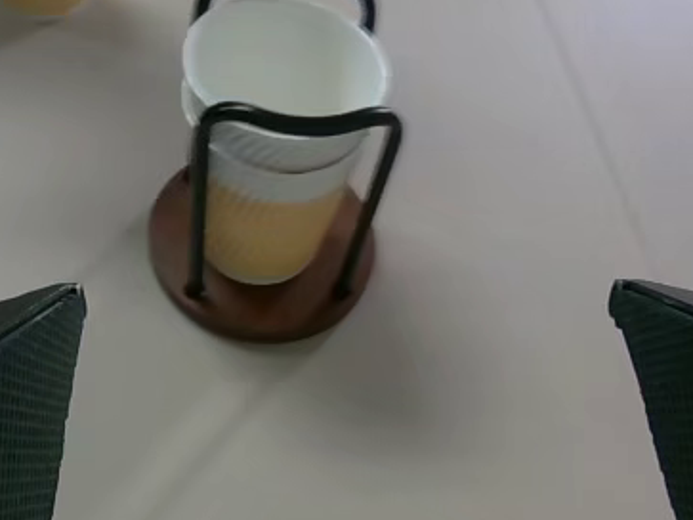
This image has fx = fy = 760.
[request] Is pixel (293, 27) more than 10 cm from where the picture was taken?
[reply] Yes.
[request] How far into the scene is pixel (2, 33), counting from the camera, in centimeters?
[reply] 39.6 cm.
[request] Given pixel (329, 278) and pixel (2, 369), return the one farther from the camera.
[reply] Pixel (329, 278).
[request] What's the distance to pixel (453, 322) from the camera position, in centimeters?
[reply] 35.1 cm.
[request] Estimate how far from the lens pixel (73, 216) is. I need it in centimeters.
[reply] 34.2 cm.
[request] Camera distance of pixel (420, 362), in centimeters?
[reply] 33.7 cm.
[request] Compute the norm of the vector from pixel (2, 33) to pixel (2, 369). I need it in centimeters.
[reply] 38.6 cm.
